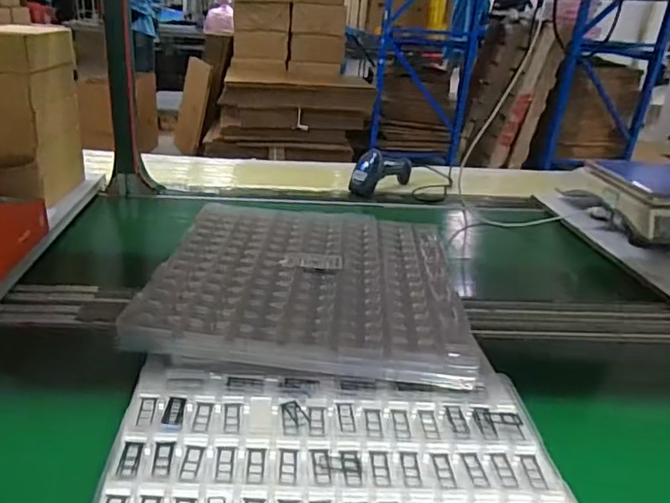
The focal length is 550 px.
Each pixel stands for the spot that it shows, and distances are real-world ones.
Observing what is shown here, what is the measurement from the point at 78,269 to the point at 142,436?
2.141 ft

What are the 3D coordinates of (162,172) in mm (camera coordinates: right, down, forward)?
(-401, -184, 1260)

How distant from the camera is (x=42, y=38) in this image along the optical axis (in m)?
0.890

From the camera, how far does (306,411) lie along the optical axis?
0.544 m

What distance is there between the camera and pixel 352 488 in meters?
0.471

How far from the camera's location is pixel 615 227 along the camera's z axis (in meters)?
1.130

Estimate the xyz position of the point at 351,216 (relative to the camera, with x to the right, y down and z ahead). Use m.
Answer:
(0.027, -0.061, 0.967)

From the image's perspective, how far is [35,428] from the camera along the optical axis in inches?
33.41

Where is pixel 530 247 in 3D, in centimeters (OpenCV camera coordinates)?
(42.3, -1.0, 122.8)

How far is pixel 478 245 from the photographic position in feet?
4.107

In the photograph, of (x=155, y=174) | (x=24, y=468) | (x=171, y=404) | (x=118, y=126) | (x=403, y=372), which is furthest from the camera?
(x=155, y=174)

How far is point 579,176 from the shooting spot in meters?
1.221

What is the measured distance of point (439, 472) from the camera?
0.498m

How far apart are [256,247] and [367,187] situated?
52.1 centimetres

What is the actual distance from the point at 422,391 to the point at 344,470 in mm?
141

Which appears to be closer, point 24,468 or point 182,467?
point 182,467

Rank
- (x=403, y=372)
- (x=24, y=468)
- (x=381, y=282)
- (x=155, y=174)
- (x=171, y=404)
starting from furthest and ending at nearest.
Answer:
(x=155, y=174)
(x=24, y=468)
(x=381, y=282)
(x=403, y=372)
(x=171, y=404)

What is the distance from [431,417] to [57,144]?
2.672 ft

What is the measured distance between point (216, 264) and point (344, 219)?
11.20 inches

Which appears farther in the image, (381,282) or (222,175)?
(222,175)

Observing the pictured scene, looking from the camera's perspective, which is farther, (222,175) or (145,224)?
(222,175)

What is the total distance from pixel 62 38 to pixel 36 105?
163mm

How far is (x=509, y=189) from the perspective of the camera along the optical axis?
1.330 m
